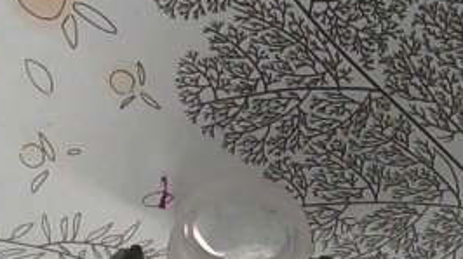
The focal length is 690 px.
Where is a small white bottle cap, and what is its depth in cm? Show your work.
Location: (241, 247)
Edges: (167, 248), (310, 248)
Apparent size = 310 - 167 = 143 px
True size ≈ 3.5 cm
Depth = focal length * true size / apparent size = 690 * 3.5 / 143 = 16.9 cm
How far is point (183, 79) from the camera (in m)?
0.15
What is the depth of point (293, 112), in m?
0.15
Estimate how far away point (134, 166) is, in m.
0.16
